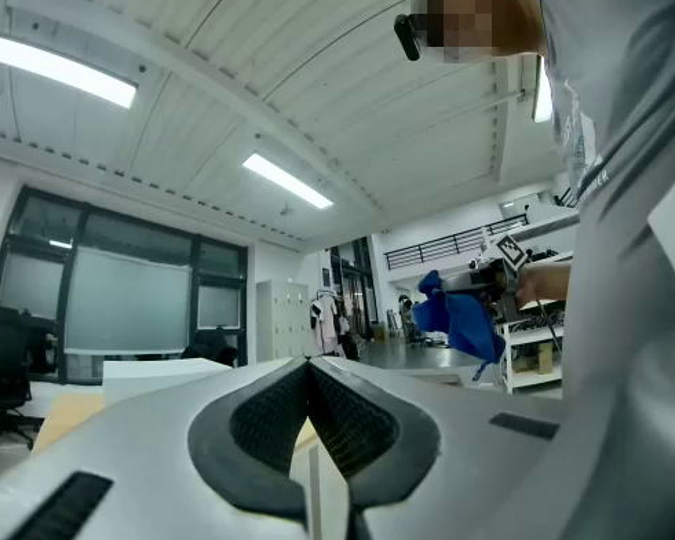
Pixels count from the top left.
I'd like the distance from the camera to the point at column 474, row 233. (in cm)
Approx. 711.2 cm
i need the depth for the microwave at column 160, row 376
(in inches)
Approx. 19.1 in
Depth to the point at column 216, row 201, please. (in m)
Approx. 2.662 m
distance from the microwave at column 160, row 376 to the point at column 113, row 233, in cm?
Approx. 292.9 cm
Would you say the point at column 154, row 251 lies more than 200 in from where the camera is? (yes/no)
No
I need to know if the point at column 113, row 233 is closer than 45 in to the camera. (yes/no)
No
